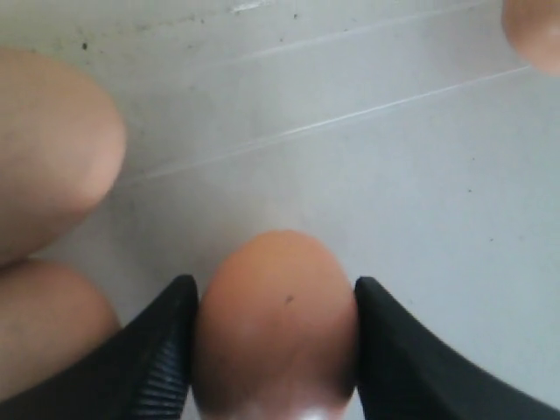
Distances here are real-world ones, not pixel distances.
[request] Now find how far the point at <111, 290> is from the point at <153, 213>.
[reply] 2.5 cm
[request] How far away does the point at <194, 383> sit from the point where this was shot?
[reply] 9.9 cm
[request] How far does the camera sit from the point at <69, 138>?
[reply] 8.0 cm
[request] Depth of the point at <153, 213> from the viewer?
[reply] 12.4 cm
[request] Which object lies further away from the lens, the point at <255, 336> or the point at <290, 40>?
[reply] The point at <290, 40>
